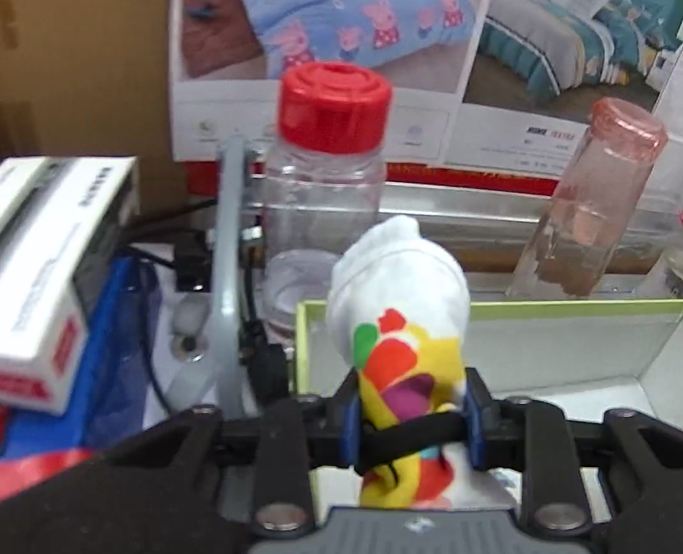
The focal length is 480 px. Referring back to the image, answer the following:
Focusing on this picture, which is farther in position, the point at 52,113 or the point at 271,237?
the point at 52,113

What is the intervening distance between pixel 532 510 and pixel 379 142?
19.6 centimetres

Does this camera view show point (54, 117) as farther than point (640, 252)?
No

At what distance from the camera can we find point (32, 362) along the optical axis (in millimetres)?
160

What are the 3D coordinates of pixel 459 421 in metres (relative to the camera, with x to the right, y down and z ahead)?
(0.027, 0.034, 0.107)

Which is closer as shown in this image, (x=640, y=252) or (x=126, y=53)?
(x=126, y=53)

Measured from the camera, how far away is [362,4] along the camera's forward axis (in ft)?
0.90

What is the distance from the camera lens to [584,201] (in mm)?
273

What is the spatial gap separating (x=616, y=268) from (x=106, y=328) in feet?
1.40

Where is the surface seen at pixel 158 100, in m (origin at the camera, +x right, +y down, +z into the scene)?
(-0.138, -0.126, 0.313)

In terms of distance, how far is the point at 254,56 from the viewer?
287mm

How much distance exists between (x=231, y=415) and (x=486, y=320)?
0.15 metres

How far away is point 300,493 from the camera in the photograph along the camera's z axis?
68mm

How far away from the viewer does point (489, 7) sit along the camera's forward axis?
282mm

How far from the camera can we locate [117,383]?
0.24 metres

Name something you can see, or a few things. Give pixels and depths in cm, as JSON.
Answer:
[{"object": "green-rimmed white box", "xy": [570, 342], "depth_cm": 28.8}]

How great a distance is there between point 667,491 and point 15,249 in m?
0.26

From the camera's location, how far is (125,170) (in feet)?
0.85
